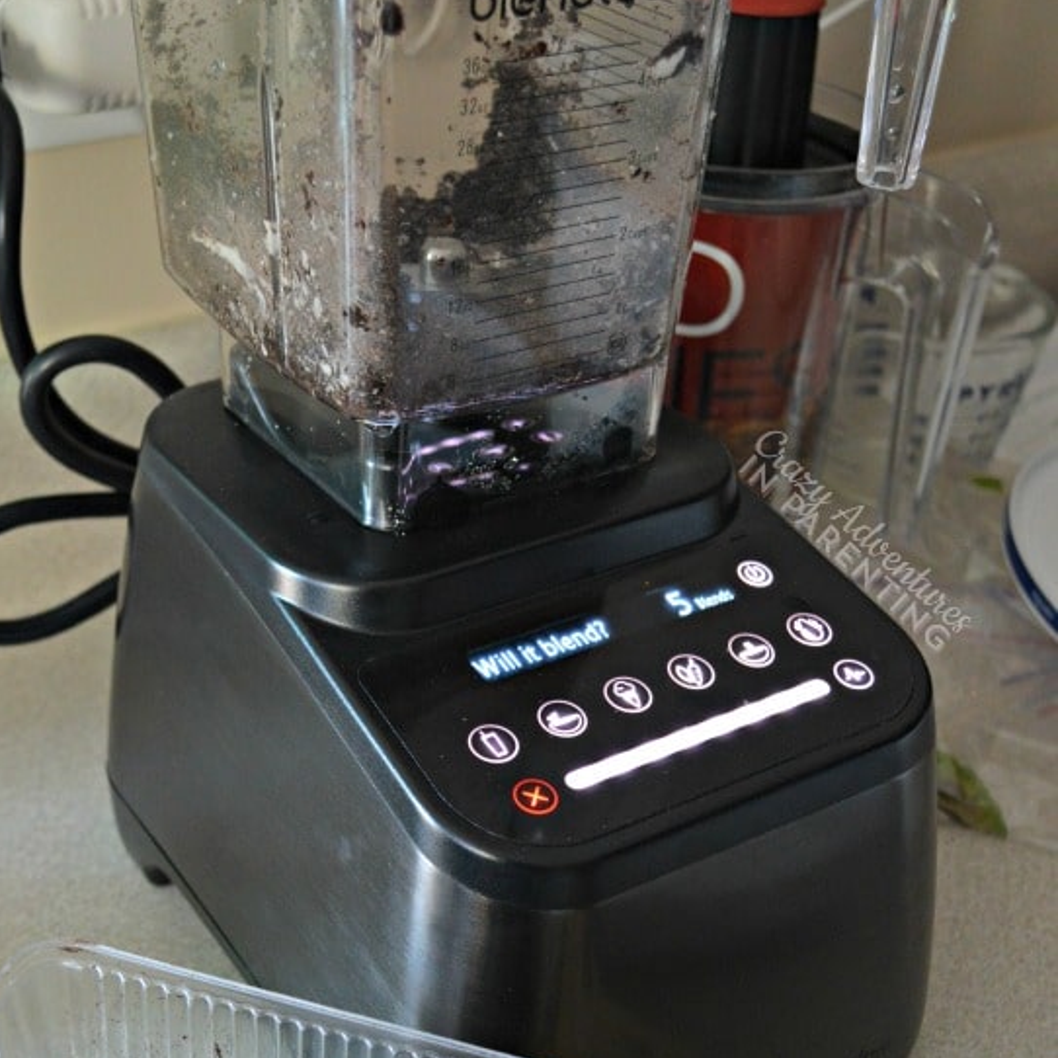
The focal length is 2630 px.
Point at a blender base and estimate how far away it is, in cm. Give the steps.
Location: (455, 762)
Edge pixels: (122, 604), (930, 926)
Size in pixels = √((930 - 122)² + (926 - 604)²) = 870 px
True size ≈ 24.6 cm
Distance from the camera = focal length · true size / size in pixels = 2630 · 24.6 / 870 = 74.4 cm
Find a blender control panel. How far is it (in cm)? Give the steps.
Location: (652, 690)
Edge pixels: (403, 740), (910, 643)
Size in pixels = √((910 - 403)² + (740 - 643)²) = 516 px
True size ≈ 14.5 cm
Distance from the camera = focal length · true size / size in pixels = 2630 · 14.5 / 516 = 73.9 cm
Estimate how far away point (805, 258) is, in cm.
91.7
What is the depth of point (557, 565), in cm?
76.0
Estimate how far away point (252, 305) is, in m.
0.783
